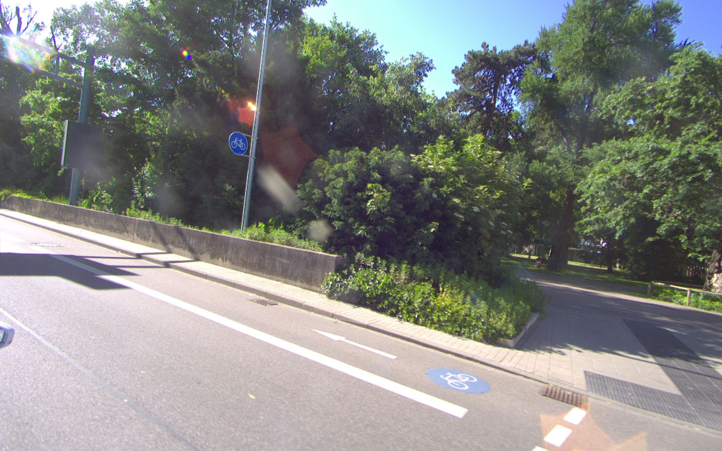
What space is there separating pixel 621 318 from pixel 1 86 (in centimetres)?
3707

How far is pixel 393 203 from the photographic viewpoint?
8.27 metres

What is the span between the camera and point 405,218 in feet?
26.7

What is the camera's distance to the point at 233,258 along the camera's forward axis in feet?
32.0

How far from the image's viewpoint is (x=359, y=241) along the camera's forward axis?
9.07 metres

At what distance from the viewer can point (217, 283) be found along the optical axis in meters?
8.37

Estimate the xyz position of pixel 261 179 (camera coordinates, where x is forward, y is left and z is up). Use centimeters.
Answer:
(1223, 333, 177)

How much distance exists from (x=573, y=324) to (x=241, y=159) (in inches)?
399

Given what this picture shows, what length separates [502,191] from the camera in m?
9.68

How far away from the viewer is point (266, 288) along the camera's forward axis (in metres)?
8.02

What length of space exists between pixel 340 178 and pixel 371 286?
3.19 meters

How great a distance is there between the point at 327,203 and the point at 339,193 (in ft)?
2.75

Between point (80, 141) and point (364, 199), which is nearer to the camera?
point (364, 199)

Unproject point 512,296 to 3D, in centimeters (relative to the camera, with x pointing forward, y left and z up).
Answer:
(770, -310, -122)

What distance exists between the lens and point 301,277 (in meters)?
8.44

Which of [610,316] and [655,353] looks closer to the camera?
[655,353]

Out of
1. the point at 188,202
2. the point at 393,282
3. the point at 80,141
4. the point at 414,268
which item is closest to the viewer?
the point at 393,282

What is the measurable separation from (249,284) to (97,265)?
3.49m

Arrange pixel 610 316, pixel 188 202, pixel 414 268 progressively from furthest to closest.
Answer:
pixel 188 202 → pixel 610 316 → pixel 414 268

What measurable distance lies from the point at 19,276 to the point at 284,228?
620 cm

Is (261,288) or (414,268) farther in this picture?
(414,268)

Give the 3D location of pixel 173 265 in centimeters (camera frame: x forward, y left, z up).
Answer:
(948, 484, -73)

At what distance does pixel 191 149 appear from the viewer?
44.7 feet
